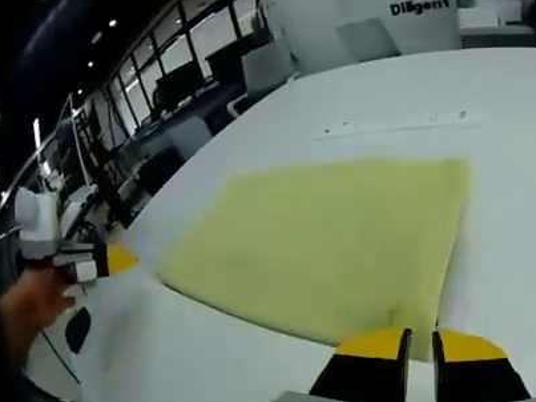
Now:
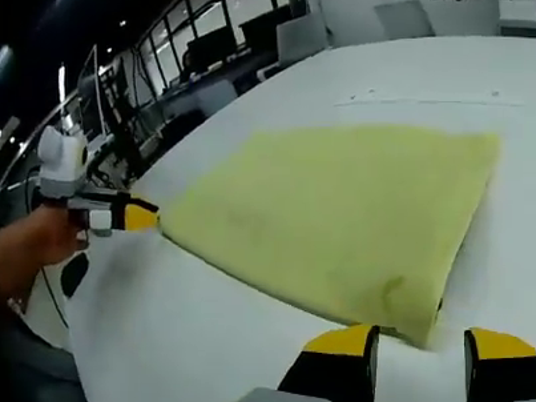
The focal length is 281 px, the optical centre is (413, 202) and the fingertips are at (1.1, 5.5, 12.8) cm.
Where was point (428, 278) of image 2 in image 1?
[420, 301]
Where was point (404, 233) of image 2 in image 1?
[392, 263]
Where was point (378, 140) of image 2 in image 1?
[358, 176]
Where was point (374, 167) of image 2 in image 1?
[357, 203]
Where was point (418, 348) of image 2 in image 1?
[421, 361]
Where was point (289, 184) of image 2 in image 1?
[278, 227]
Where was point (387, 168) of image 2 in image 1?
[370, 203]
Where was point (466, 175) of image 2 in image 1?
[443, 200]
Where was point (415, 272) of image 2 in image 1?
[407, 296]
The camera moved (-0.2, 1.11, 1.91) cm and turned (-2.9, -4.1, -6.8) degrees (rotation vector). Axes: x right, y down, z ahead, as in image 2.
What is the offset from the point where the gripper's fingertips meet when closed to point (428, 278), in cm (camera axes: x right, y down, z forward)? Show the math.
Match in image 1: (420, 301)
Lens distortion: small
With the camera's turn undone = (420, 301) rotated by (2.9, 4.1, 6.8) degrees = (429, 287)
Disparity in y = 287 − 278 = 9 px, too small to triangulate
Estimated depth ≈ 15.2 cm
Right of the camera = (x − centre x) × depth ÷ focal length = (428 − 413) × 15.2 ÷ 281 = 0.8 cm
Down from the camera = (y − centre y) × depth ÷ focal length = (278 − 202) × 15.2 ÷ 281 = 4.1 cm
From the fingertips = (right, down, depth) − fingertips = (0.8, 4.1, 15.2) − (1.1, 5.5, 12.8) = (-0.3, -1.4, 2.4) cm
If I closed now, would that point be between the fingertips? no
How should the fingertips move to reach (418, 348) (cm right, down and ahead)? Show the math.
Match in image 1: (421, 361)
Lens distortion: too large to triangulate
Estimated depth ≈ 13.6 cm
Right of the camera ≈ 0.3 cm
Down from the camera ≈ 7.8 cm
From the fingertips = (right, down, depth) − fingertips = (0.3, 7.8, 13.6) − (1.1, 5.5, 12.8) = (-0.8, 2.3, 0.8) cm
If I closed now, would that point be between the fingertips? no
